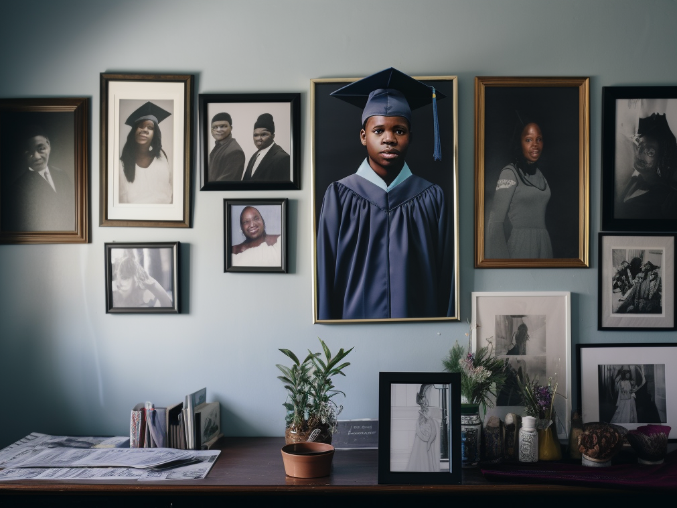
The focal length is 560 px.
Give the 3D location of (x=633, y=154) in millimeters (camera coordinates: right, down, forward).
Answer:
(1300, -438, 2355)

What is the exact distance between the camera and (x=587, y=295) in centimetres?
238

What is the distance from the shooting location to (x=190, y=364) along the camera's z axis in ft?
8.39

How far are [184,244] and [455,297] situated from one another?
1.22 meters

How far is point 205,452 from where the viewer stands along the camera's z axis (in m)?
2.28

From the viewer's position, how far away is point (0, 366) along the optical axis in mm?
2648

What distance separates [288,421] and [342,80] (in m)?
1.47

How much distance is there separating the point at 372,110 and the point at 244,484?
1562 mm

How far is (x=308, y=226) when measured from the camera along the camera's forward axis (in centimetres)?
251

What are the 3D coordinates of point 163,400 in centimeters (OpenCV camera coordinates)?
(-77, 65, 257)

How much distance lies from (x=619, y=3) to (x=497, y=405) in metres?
1.86

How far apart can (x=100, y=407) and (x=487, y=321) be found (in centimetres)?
176

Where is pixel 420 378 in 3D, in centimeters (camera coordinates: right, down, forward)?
(31, 47, 207)

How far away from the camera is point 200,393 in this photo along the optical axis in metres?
2.44

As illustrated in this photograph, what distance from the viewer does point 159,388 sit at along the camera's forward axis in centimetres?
257

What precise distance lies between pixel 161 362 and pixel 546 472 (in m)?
1.67

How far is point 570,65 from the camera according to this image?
240 cm

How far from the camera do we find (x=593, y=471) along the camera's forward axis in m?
2.00
